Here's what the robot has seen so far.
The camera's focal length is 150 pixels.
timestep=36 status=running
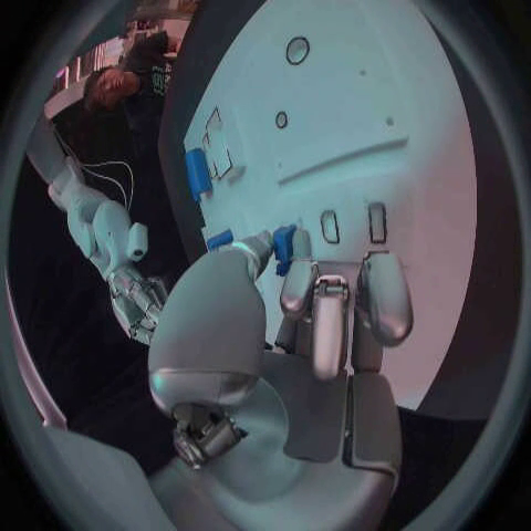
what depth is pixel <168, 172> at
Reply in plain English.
Roughly 38.9 centimetres.

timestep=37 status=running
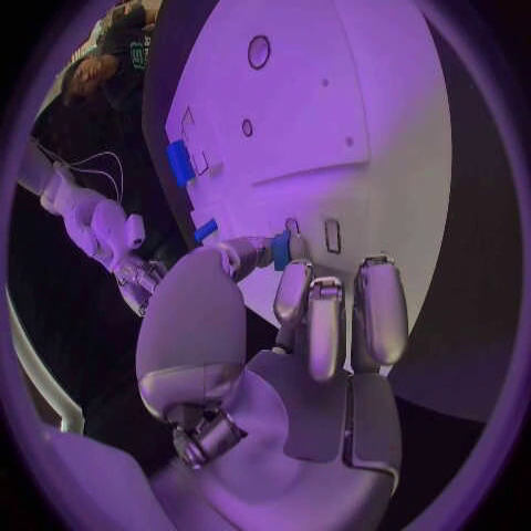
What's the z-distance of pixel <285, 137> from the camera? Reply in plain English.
It's 9.3 centimetres away.

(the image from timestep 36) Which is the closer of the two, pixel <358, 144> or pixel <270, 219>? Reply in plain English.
It looks like pixel <358, 144> is nearer.

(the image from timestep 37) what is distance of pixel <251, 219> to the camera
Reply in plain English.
Pixel <251, 219> sits about 17.3 centimetres away.

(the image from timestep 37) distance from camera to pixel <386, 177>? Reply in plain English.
Its depth is about 6.5 centimetres.

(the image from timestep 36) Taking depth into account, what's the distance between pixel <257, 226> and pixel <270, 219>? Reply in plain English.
It's about 2.5 centimetres.

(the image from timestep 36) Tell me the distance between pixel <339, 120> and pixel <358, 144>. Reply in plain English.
Roughly 1.9 centimetres.

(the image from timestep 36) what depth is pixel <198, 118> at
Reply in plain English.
Around 18.8 centimetres.

